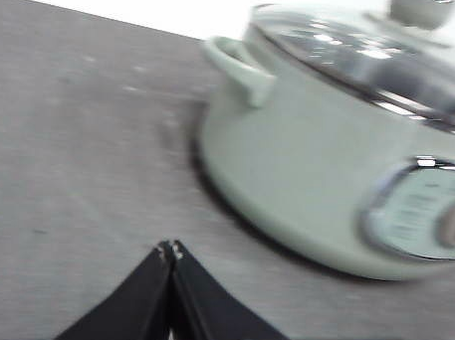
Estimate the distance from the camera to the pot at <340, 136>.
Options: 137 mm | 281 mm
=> 281 mm
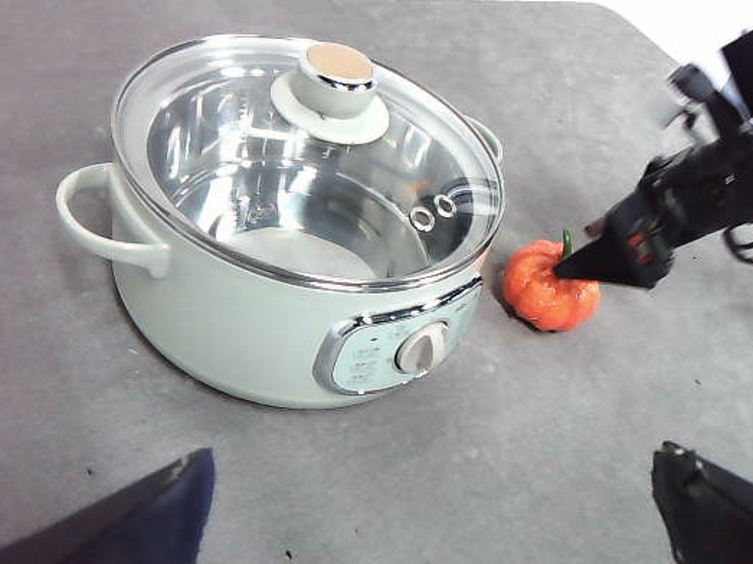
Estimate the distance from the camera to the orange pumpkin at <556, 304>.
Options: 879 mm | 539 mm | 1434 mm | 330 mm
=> 539 mm
